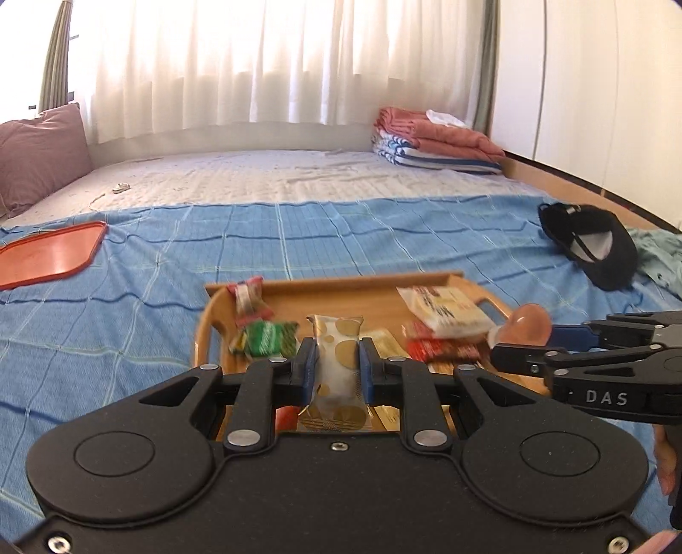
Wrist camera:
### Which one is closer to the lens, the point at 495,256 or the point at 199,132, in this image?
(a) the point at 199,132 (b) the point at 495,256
b

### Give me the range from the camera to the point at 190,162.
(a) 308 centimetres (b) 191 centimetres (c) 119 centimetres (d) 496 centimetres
c

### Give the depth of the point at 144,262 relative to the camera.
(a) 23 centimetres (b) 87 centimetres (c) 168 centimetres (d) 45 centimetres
d

